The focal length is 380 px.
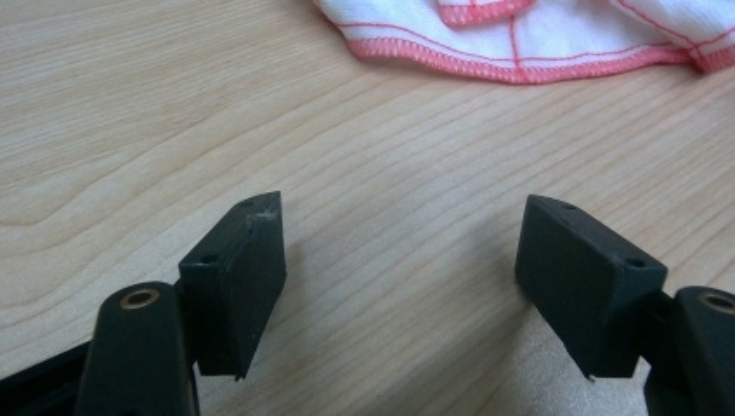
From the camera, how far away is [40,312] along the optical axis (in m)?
0.100

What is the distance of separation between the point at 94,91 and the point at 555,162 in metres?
0.166

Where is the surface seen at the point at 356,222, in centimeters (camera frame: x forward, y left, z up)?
(11.3, 0.3, -0.4)

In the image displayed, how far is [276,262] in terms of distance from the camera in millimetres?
84

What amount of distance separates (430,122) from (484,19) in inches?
1.93

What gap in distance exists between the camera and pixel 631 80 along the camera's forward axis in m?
0.141

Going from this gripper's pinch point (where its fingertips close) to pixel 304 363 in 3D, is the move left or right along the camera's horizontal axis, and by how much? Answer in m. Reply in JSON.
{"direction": "left", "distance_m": 0.026}

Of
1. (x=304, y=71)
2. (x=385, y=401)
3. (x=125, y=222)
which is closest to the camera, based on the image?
(x=385, y=401)

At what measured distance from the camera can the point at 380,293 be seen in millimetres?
103

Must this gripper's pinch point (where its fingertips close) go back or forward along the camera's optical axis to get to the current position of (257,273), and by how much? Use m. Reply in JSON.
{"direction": "back", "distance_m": 0.039}

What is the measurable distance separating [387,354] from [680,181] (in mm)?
109

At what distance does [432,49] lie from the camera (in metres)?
0.139

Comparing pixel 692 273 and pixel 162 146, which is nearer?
pixel 692 273

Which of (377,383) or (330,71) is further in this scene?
(330,71)

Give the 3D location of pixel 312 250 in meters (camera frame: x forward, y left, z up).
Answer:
(0.109, 0.016, -0.012)

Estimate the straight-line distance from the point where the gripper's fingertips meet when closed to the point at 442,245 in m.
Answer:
0.013

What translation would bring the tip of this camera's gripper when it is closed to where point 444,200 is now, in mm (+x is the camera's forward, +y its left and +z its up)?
(3, -14, 10)

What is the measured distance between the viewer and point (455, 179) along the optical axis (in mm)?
120

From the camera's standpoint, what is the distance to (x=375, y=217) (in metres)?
0.114

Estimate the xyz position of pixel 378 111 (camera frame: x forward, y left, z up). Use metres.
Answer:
(0.133, -0.004, 0.034)

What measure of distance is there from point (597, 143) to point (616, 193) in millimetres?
20

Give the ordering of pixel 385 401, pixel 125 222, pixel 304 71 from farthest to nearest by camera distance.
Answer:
pixel 304 71 → pixel 125 222 → pixel 385 401

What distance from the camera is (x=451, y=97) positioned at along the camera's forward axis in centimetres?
13.7

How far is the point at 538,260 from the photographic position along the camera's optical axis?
83mm

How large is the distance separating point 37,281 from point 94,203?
26 mm

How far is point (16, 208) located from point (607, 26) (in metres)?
0.218

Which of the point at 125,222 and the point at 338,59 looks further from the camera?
the point at 338,59
